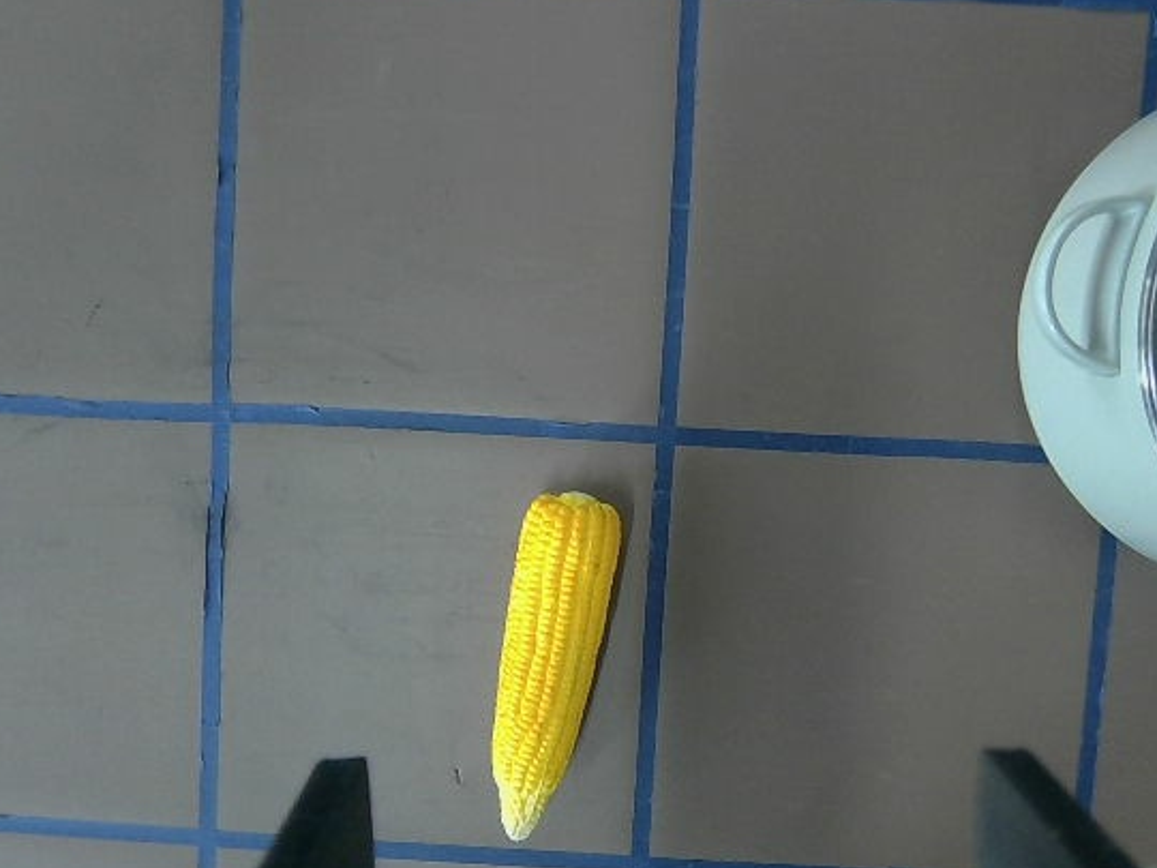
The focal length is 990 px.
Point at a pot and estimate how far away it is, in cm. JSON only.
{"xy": [1143, 343], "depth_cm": 38.8}
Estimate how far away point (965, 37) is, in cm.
51.5
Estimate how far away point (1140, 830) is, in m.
0.54
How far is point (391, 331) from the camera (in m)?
0.53
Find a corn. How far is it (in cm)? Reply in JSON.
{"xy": [571, 530], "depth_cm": 49.0}
